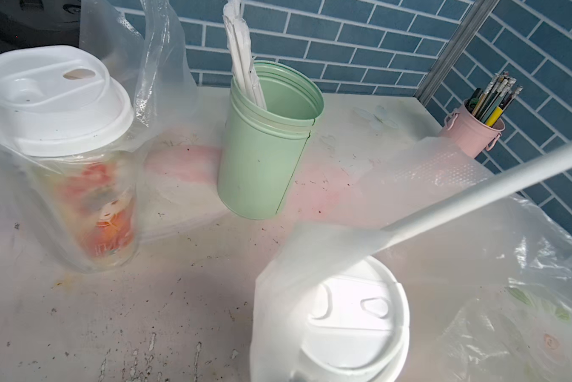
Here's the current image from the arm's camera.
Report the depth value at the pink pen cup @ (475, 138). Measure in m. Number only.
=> 0.572
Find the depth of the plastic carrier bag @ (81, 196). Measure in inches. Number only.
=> 8.1
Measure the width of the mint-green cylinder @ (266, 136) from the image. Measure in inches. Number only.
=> 3.6
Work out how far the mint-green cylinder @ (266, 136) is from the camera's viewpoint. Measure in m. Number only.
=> 0.311
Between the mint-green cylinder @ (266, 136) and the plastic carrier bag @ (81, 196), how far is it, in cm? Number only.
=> 17.6
